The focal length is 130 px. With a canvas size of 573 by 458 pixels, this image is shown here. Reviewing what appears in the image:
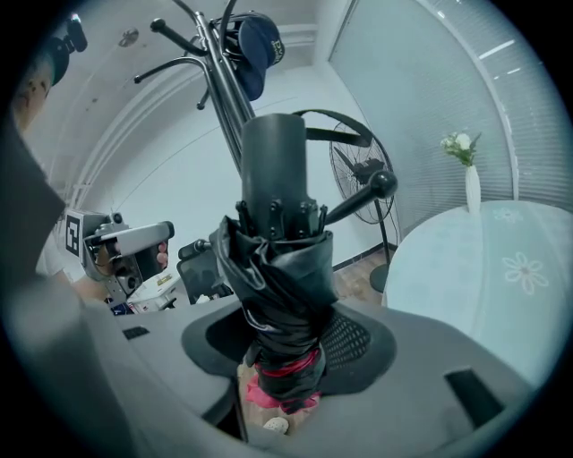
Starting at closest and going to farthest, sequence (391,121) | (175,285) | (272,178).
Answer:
(272,178) → (391,121) → (175,285)

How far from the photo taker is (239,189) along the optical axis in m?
1.45

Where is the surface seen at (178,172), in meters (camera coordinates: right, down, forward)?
(-1.385, -0.693, 1.370)

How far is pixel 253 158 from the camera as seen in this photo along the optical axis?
0.207 ft

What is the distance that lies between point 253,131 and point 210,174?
1.70m

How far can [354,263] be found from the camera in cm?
165.8

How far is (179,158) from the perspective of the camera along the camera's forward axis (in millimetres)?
1339

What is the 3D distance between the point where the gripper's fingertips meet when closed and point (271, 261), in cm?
6.2

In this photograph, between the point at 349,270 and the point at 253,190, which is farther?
the point at 349,270

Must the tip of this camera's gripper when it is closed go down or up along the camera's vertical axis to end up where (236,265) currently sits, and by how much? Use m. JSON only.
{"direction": "up", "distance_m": 0.035}

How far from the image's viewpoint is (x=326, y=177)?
1460 millimetres

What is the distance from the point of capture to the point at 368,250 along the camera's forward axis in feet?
5.43

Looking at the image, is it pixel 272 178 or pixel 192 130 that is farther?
pixel 192 130

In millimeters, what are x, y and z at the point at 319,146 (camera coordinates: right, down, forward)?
(362, -923, 1391)

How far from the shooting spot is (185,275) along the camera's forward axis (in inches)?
51.35

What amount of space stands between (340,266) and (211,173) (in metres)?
1.98

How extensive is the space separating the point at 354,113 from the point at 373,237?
5.026 feet

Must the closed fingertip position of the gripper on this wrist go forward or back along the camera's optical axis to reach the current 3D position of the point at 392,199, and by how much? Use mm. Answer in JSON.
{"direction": "forward", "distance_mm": 531}

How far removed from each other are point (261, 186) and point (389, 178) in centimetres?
9.0

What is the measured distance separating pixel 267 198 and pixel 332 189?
1.57 meters

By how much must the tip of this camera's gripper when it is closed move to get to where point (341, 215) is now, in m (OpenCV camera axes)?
(0.058, -0.064, 0.016)

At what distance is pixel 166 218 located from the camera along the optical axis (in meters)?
1.45

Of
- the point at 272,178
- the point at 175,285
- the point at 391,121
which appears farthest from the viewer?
the point at 175,285

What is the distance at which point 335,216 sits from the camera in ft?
0.41

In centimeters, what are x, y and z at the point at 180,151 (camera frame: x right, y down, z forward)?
(-137.2, -96.2, 132.2)

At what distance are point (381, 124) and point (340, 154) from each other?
1.804 feet

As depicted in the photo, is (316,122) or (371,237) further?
(371,237)
